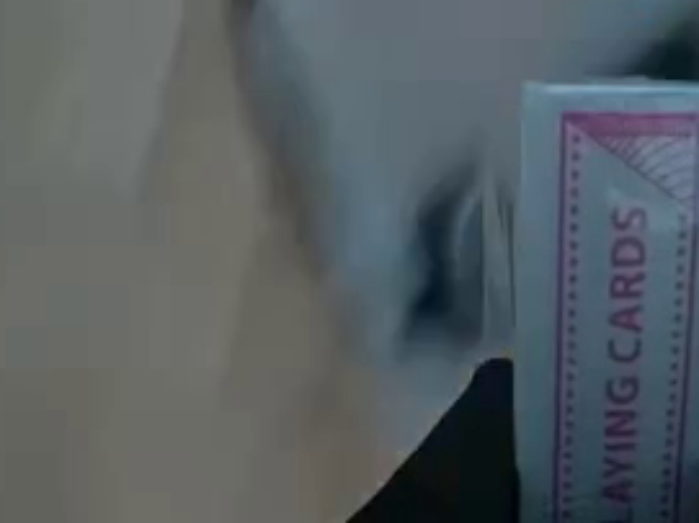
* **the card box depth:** 7.4cm
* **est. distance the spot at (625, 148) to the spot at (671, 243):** 1.0cm
